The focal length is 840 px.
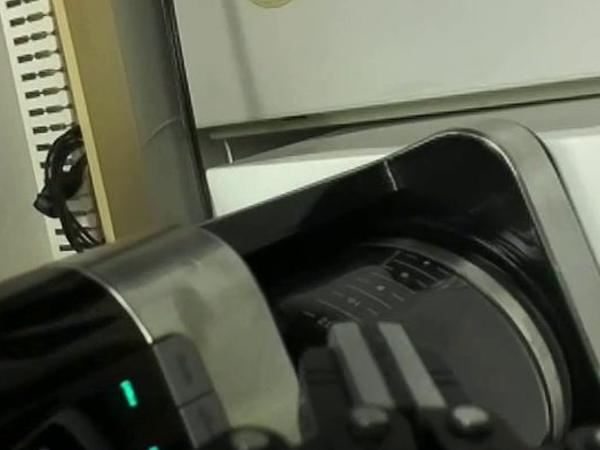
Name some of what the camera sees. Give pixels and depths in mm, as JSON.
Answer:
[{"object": "coffee maker", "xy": [216, 315], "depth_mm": 205}]

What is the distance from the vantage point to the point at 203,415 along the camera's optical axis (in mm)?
188

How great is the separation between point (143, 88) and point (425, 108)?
0.200 m

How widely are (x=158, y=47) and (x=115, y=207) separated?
0.482ft

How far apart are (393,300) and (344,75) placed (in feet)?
1.079

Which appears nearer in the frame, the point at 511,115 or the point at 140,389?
the point at 140,389

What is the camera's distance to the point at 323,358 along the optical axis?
16.6cm

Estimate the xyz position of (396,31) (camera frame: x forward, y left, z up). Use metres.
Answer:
(0.595, -0.064, 0.131)

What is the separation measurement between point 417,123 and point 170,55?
0.194 metres

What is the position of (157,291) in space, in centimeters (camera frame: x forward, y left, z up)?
(19.9, 3.4, -1.6)

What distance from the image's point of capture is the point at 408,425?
13.1cm

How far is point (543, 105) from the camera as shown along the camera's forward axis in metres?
0.568

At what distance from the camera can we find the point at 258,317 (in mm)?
214

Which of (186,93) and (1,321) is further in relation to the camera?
(186,93)

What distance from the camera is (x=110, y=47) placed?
1.856 feet

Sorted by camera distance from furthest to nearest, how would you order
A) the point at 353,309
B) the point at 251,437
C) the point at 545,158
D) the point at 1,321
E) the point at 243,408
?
1. the point at 545,158
2. the point at 353,309
3. the point at 243,408
4. the point at 1,321
5. the point at 251,437

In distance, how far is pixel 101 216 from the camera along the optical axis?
0.550 meters

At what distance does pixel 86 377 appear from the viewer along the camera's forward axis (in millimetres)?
175
